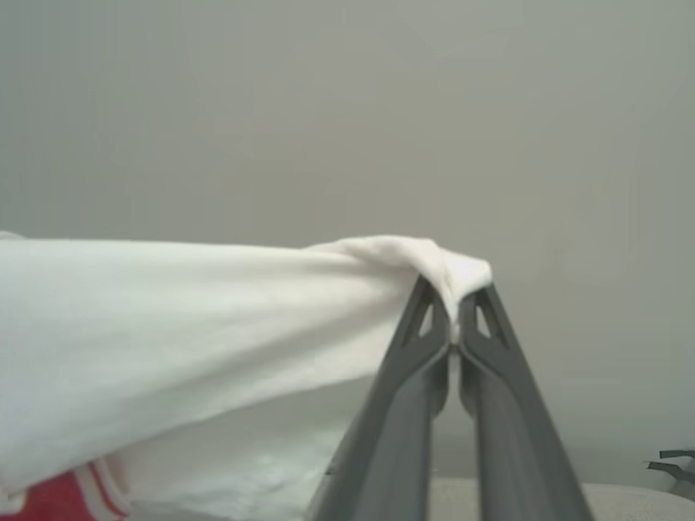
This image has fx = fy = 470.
<question>Any idea how far the wall near (400, 33) is from pixel (618, 187)?</question>
<answer>23.2cm</answer>
<question>Checking: how far is pixel (395, 64) from my camera right now?</question>
<answer>37.8cm</answer>
<question>does the wall near (400, 33) exceed 20cm in distance from the camera</question>
<answer>yes</answer>
